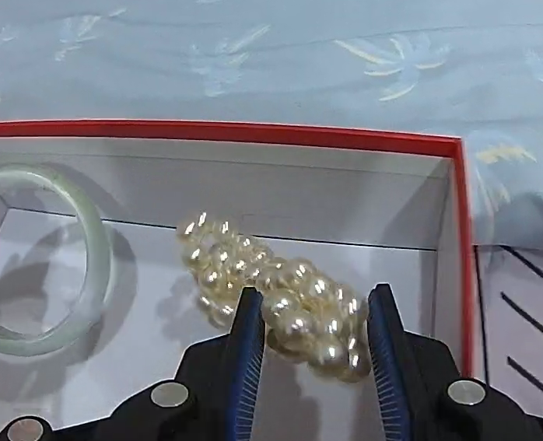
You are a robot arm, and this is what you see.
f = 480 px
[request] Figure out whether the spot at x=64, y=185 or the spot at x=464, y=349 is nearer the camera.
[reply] the spot at x=464, y=349
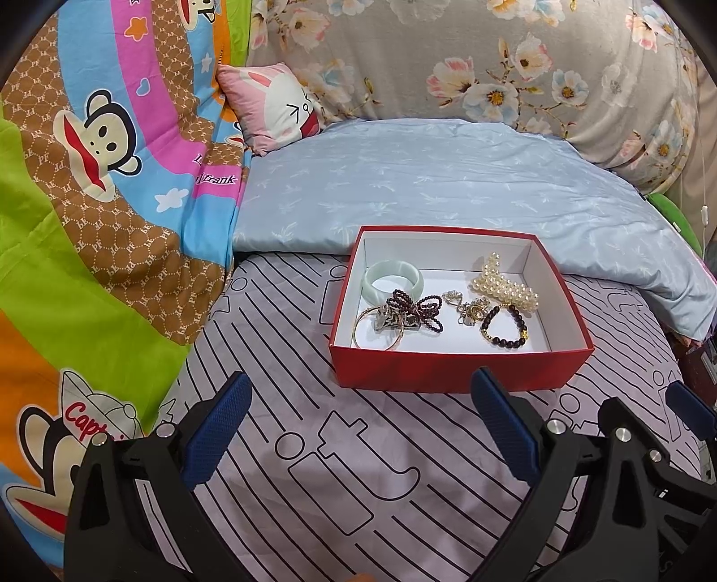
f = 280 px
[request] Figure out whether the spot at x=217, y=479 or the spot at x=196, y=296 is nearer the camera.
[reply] the spot at x=217, y=479
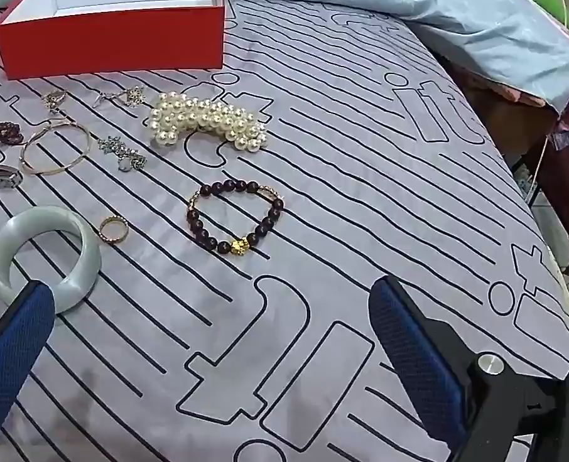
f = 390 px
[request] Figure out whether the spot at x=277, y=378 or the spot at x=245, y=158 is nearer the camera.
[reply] the spot at x=277, y=378
